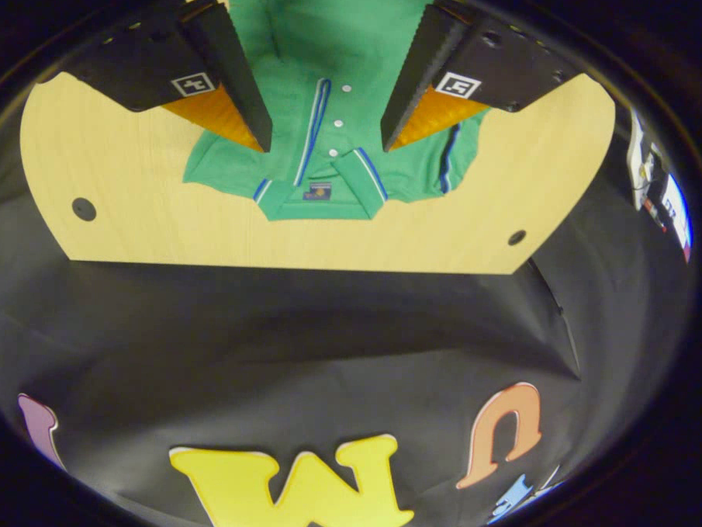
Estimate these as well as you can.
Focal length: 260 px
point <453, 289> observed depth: 60.1 cm
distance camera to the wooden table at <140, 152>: 18.8 cm
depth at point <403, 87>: 8.4 cm
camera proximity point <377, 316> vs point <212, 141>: point <212, 141>
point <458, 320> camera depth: 53.2 cm
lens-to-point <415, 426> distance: 33.0 cm
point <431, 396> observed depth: 37.6 cm
